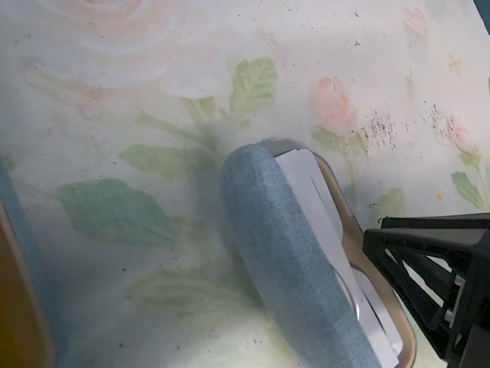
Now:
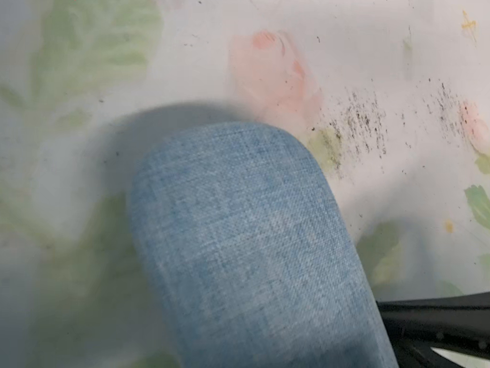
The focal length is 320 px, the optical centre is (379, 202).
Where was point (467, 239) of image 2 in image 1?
[453, 207]
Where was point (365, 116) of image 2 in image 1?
[382, 124]
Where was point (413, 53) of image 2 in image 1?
[413, 85]
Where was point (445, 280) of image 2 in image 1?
hidden
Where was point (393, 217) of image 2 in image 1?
[400, 186]
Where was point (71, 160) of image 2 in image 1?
[245, 142]
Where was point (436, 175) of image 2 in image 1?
[430, 164]
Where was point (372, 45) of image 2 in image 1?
[385, 81]
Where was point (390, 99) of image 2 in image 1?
[397, 114]
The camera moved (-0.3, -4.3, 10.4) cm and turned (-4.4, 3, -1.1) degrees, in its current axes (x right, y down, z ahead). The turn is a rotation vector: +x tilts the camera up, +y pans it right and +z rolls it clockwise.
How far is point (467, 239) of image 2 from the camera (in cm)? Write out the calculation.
Match in image 1: (453, 207)
Lens distortion: small
With the camera's turn undone = (453, 207) rotated by (4.4, -3, 1.1) degrees = (436, 184)
Parallax in y = 184 - 239 = -55 px
Pixels from centre = 184 - 202 = -18 px
Depth = (focal length * move down - pixels from centre * move ahead) / parallax = (320 * (-4.3) - (-18) * 10.4) / (-55) = (-1376 - (-187.2)) / (-55) = -1188.8 / (-55) = 21.6 cm
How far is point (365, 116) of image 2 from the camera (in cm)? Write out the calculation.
Match in image 1: (382, 124)
Lens distortion: small, but non-square pixels can throw off triangulation
Estimated depth ≈ 18.0 cm
